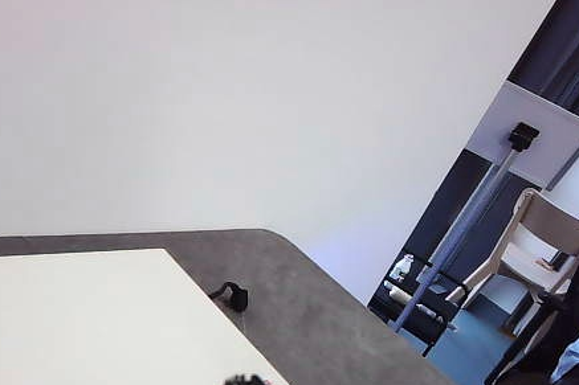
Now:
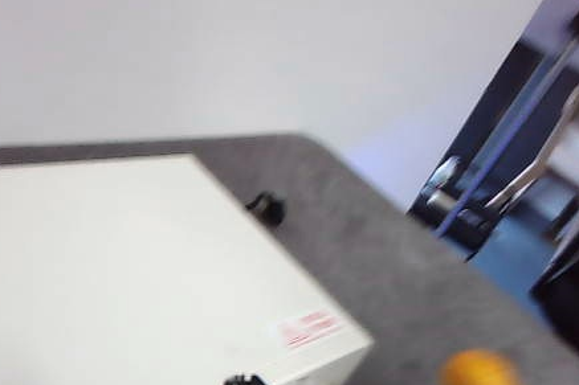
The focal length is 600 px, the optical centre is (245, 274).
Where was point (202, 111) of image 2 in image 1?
[175, 209]
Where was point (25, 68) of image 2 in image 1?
[21, 170]
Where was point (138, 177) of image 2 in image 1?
[118, 267]
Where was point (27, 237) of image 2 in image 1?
[25, 314]
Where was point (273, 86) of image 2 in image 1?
[240, 189]
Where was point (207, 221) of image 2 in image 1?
[174, 304]
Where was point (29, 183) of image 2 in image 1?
[28, 270]
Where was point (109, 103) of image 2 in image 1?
[92, 201]
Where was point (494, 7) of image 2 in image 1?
[437, 125]
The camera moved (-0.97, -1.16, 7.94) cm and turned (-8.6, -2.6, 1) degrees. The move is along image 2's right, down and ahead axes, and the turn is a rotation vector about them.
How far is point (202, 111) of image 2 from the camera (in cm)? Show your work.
Same point in image 1: (175, 209)
Lens distortion: small
Without the rotation = (175, 209) rotated by (8.6, 2.6, -1) degrees = (199, 117)
Parallax in y = 117 − 111 = 6 px, too small to triangulate
Depth by eye ≈ 89.6 cm
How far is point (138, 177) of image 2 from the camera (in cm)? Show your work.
Same point in image 1: (118, 267)
Lens distortion: small
Without the rotation = (118, 267) rotated by (8.6, 2.6, -1) degrees = (144, 179)
Parallax in x = 144 − 138 = 6 px, too small to triangulate
Depth by eye ≈ 41.0 cm
